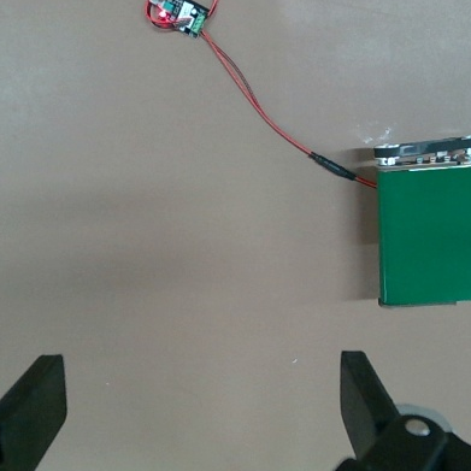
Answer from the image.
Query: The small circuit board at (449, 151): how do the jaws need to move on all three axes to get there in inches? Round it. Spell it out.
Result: Right by nine inches / up by three inches / forward by fourteen inches.
